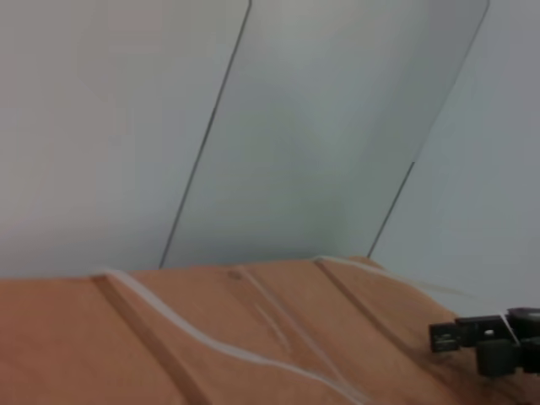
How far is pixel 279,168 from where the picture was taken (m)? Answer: 0.779 m from the camera.
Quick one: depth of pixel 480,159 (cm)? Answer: It's roughly 78.9 cm from the lens.
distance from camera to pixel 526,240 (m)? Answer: 0.747 m, roughly.
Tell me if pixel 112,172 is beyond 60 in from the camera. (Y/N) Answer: N
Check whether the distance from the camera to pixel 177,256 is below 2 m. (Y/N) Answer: Y
